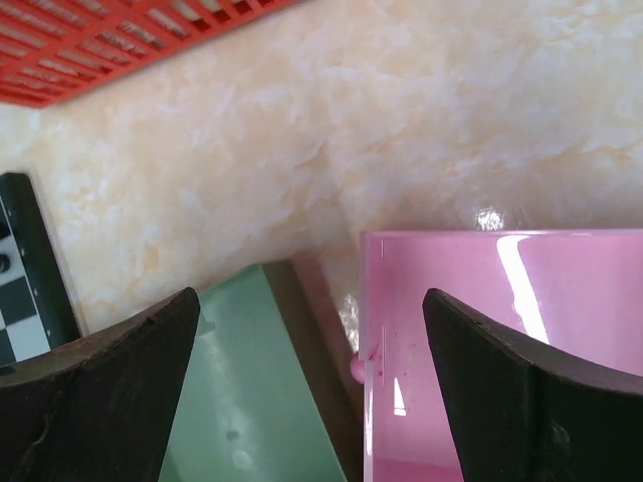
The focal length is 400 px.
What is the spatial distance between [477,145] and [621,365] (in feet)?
0.472

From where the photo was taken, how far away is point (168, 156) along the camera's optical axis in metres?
0.280

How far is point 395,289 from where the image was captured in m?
0.236

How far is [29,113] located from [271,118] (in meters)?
0.202

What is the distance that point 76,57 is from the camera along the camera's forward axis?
243mm

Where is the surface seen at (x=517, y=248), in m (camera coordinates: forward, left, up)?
(0.222, -0.111, -0.002)

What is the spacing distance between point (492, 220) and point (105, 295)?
0.277 m

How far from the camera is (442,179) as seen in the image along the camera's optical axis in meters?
0.239

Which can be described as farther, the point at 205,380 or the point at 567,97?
the point at 205,380

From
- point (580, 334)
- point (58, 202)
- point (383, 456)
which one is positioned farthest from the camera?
point (58, 202)

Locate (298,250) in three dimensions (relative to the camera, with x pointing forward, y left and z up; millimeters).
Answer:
(261, 15, -4)

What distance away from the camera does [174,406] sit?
4.88 inches

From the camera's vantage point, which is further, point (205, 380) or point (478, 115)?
point (205, 380)

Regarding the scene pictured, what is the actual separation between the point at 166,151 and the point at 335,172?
0.407 feet

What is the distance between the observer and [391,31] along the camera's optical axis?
244 millimetres

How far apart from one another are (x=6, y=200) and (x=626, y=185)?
0.415 metres

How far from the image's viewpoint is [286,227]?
0.262m

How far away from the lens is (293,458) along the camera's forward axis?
10.41 inches

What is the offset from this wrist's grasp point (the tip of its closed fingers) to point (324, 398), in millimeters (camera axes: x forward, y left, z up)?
(78, -5, -69)

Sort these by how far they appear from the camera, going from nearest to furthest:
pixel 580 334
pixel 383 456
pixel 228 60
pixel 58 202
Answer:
pixel 580 334 → pixel 383 456 → pixel 228 60 → pixel 58 202

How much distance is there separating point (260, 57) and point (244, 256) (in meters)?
0.134

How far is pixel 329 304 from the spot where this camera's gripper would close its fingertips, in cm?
11.0

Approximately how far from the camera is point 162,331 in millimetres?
113

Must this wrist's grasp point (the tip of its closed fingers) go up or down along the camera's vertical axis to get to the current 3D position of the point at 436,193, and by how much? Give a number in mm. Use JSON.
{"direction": "up", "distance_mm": 51}

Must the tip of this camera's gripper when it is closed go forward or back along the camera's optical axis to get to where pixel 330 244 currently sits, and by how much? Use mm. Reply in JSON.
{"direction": "forward", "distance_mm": 107}

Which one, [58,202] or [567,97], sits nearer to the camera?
[567,97]

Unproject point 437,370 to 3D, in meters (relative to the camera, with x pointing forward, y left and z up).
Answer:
(0.134, -0.040, -0.043)
